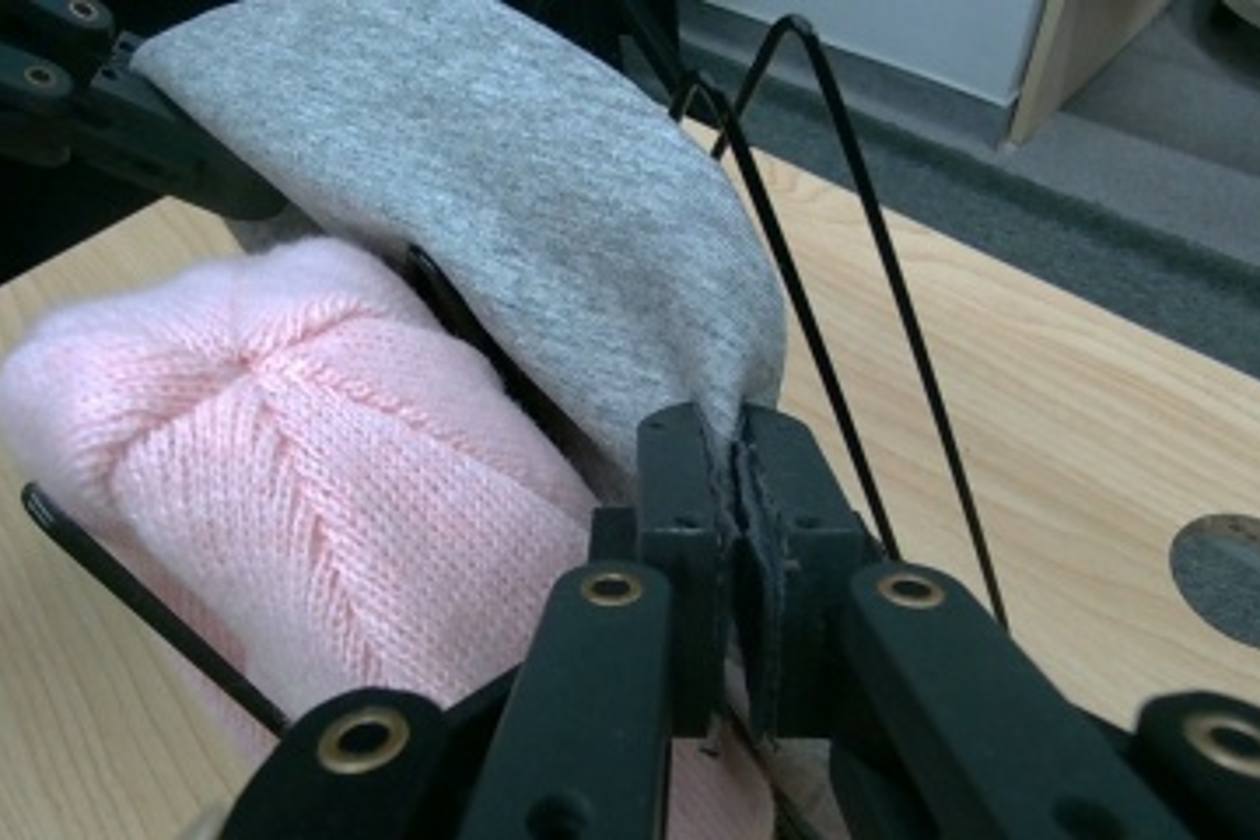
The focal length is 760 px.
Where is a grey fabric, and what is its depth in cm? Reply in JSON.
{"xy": [635, 309], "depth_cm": 11.2}
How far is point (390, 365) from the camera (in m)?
0.095
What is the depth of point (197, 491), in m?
0.079
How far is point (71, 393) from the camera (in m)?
0.081
